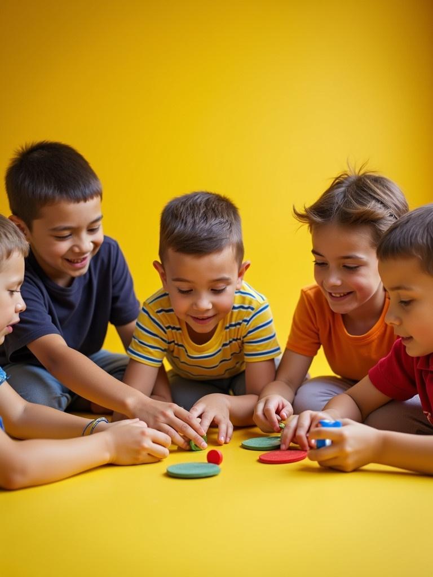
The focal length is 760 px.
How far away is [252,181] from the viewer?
3.07m

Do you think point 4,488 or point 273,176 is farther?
point 273,176

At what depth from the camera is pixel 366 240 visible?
1688mm

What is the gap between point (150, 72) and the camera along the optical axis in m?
2.95

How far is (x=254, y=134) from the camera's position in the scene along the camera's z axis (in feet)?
10.00

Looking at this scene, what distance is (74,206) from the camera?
1.88 m

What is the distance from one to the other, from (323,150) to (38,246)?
1.54m

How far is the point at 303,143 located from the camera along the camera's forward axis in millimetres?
3070

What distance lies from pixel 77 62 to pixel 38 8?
235mm

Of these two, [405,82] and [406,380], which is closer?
[406,380]

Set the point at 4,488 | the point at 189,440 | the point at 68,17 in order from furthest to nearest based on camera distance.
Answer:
the point at 68,17
the point at 189,440
the point at 4,488

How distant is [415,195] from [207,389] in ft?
5.07

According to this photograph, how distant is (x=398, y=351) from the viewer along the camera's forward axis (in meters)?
1.52

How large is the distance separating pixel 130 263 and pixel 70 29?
3.02 feet

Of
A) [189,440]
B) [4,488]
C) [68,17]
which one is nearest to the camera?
[4,488]

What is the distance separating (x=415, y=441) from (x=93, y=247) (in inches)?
39.6

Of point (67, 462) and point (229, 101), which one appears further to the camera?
point (229, 101)

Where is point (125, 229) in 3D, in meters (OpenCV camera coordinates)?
(-0.36, -0.23, 2.98)

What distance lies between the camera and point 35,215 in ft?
6.23

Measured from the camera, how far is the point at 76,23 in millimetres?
2859

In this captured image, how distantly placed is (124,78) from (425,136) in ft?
4.07

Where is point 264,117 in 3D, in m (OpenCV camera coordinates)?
(0.19, -0.69, 3.05)

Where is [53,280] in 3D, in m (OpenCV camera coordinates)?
(-0.43, -0.02, 2.00)
